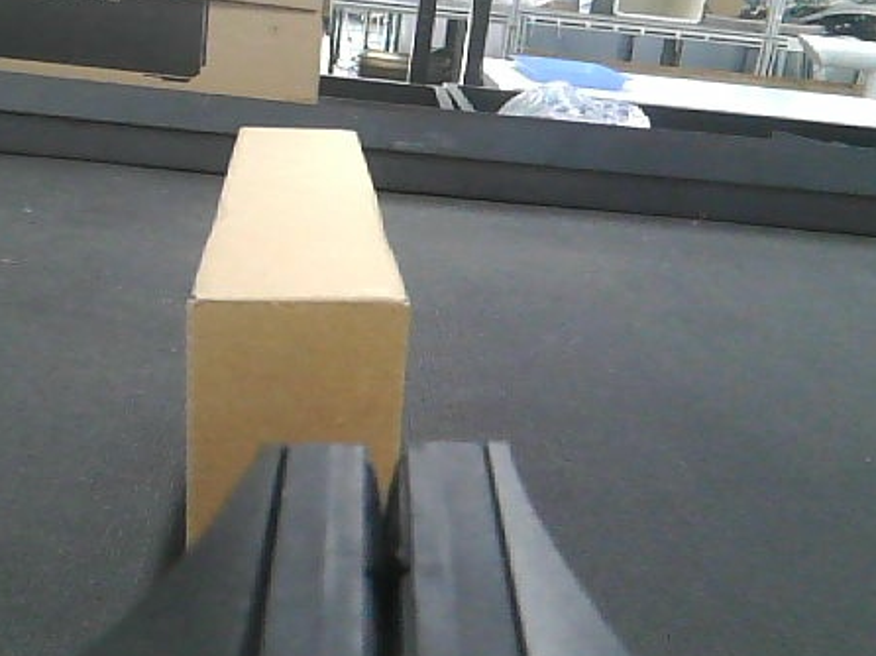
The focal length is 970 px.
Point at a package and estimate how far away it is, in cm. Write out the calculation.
Pixel: (295, 315)
Endpoints: (187, 336), (407, 338)
Span in the image = √((407 - 187)² + (338 - 336)²) = 220 px
Real span ≈ 5.2 cm
Distance = focal length × real span / span in the image = 970 × 5.2 / 220 = 22.9 cm
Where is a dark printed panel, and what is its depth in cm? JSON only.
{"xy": [71, 22], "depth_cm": 93.2}
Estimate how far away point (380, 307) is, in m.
0.230
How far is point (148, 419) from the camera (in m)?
0.470
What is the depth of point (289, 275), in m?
0.242
